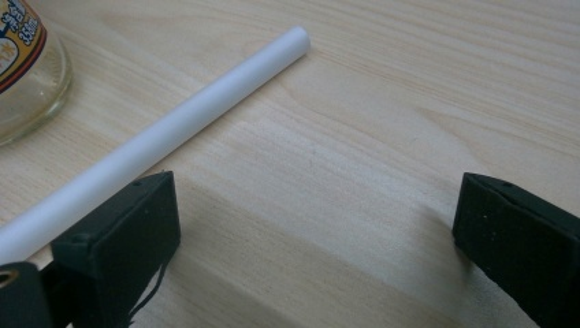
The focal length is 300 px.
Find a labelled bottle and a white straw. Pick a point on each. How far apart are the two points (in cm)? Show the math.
Labelled bottle: at (34, 63), depth ≈ 10.6 cm
White straw: at (49, 217), depth ≈ 9.4 cm
Difference in the image plane ≈ 5.5 cm
Depth difference = 10.6 − 9.4 = 1.2 cm
Straight-line distance = √(difference in the image plane² + depth difference²) = √(5.5² + 1.2²) = 5.6 cm
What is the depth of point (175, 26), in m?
0.145
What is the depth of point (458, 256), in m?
0.094
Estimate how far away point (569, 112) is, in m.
0.121
